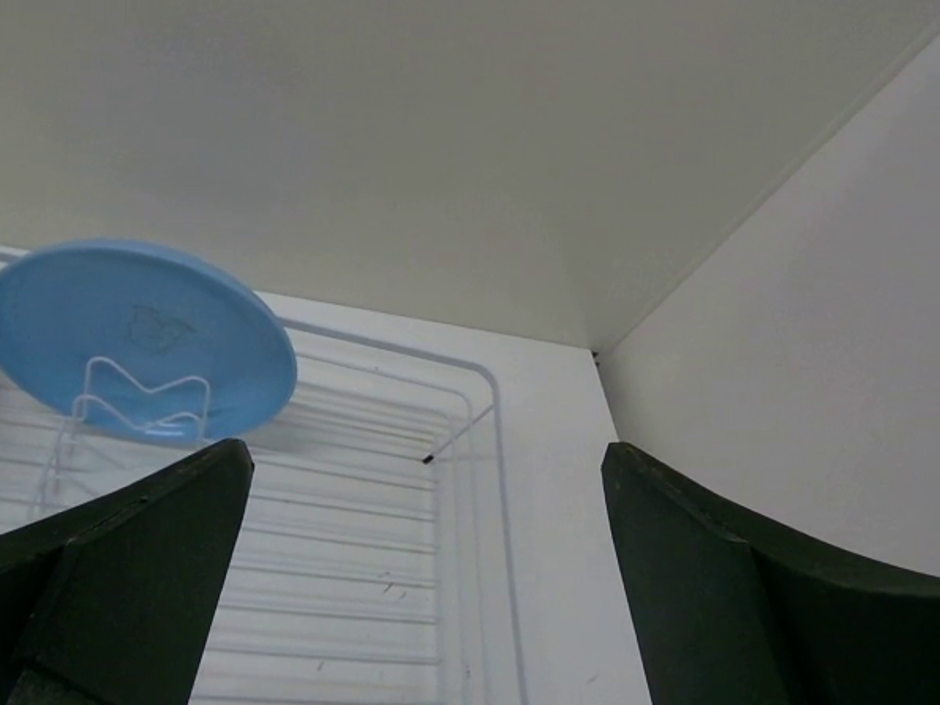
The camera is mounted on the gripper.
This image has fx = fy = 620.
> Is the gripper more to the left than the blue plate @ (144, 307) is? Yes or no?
no
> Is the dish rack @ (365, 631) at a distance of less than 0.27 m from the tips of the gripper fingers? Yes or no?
no
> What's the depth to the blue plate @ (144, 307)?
Maybe 0.389 m.
